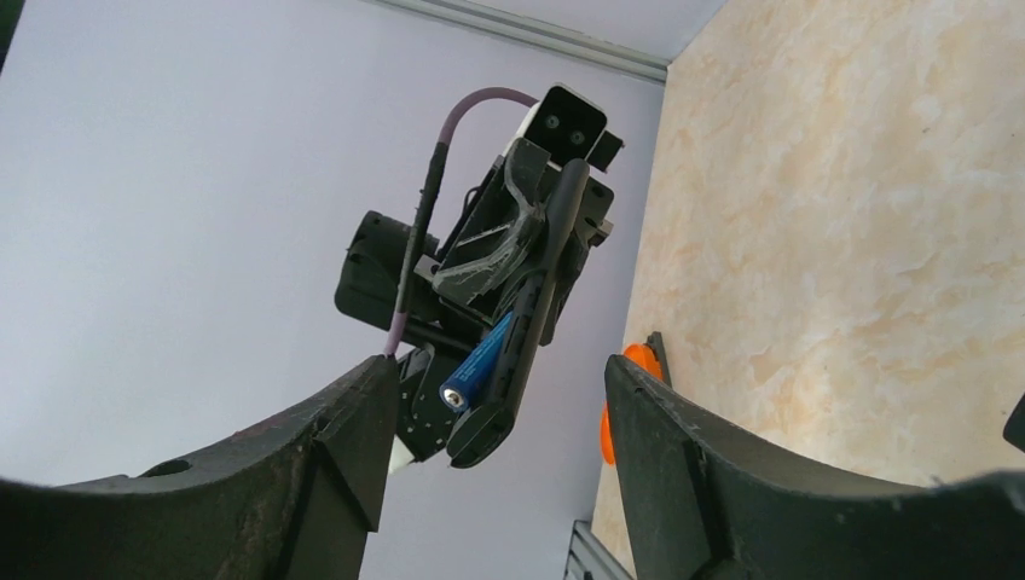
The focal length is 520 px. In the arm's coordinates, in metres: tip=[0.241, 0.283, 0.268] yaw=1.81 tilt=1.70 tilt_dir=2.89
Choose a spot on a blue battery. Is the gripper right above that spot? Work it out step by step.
Blue battery: at (475, 369)
Going straight down, the gripper lands at: (506, 367)
Offset right in the image ≈ -0.008 m
Offset up in the image ≈ 0.009 m
Image right, in the arm's axes = (cos(yaw), sin(yaw)) = (cos(1.81), sin(1.81)) = (-0.237, 0.972)
Image up, in the arm's axes = (-sin(yaw), cos(yaw)) = (-0.972, -0.237)
Move = offset right * image right + offset up * image up = -0.008 * (-0.237, 0.972) + 0.009 * (-0.972, -0.237) = (-0.007, -0.010) m
New position = tip + move = (0.241, 0.283) + (-0.007, -0.010) = (0.234, 0.273) m
Distance to move = sqrt((-0.007)^2 + (-0.010)^2) = 0.012 m
Lined up (within 0.02 m)? 0.012 < 0.02, so yes
